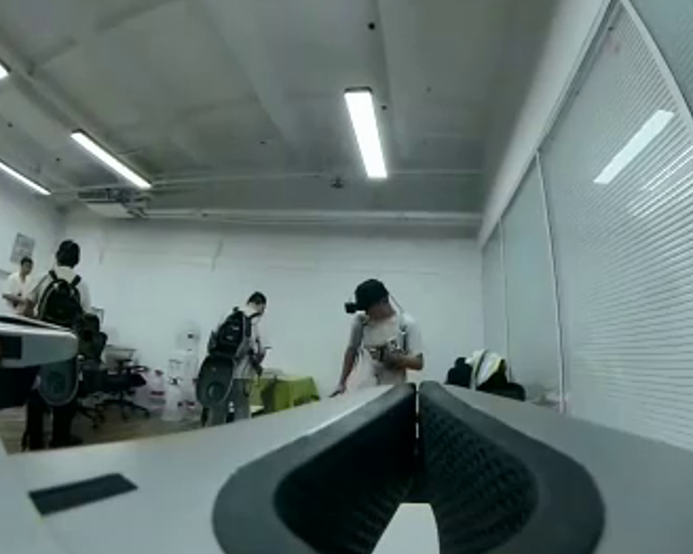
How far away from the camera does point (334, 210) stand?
431.8 centimetres

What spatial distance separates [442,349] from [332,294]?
61.61 inches

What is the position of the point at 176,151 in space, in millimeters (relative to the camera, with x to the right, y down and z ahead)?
(-2586, -1760, 4418)

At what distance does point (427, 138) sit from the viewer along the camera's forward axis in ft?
11.345

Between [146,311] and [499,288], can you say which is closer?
[499,288]

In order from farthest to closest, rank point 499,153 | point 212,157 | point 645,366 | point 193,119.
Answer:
point 212,157 → point 193,119 → point 499,153 → point 645,366

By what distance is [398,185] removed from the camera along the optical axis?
4195 mm

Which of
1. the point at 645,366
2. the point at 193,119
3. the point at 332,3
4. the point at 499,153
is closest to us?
the point at 645,366

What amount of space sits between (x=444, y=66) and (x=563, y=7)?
1562mm

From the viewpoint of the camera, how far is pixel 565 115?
1233 mm

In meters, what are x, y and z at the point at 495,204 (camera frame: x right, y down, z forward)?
(1.418, -0.687, 2.778)

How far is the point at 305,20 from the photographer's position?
2.265 metres

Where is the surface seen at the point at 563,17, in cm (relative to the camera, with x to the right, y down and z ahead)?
(102.0, -127.5, 102.2)

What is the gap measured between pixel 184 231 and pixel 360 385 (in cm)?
420.2

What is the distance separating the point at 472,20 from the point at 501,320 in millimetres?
2634

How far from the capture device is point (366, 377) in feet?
6.616

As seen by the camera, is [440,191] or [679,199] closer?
[679,199]

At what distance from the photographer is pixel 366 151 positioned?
2711 mm

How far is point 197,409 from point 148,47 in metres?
4.254

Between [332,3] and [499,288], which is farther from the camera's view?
[499,288]

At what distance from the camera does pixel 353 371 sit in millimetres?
2125

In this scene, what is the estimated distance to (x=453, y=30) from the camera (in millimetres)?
2051

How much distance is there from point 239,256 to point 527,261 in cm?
387.9
